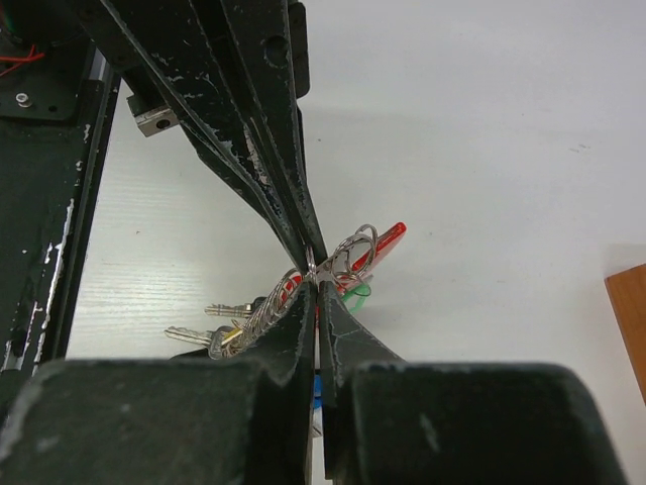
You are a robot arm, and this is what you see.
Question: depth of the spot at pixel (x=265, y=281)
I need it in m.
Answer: 0.294 m or so.

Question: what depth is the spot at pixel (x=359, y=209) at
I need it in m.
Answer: Somewhere near 0.331 m.

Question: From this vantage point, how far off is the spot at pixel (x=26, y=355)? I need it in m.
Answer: The depth is 0.248 m.

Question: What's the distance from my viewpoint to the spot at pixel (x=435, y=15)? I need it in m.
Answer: Somewhere near 0.447 m.

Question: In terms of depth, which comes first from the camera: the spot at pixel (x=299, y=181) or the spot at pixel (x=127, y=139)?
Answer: The spot at pixel (x=299, y=181) sits closer.

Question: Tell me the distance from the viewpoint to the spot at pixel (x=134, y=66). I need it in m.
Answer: The spot at pixel (x=134, y=66) sits about 0.134 m away.

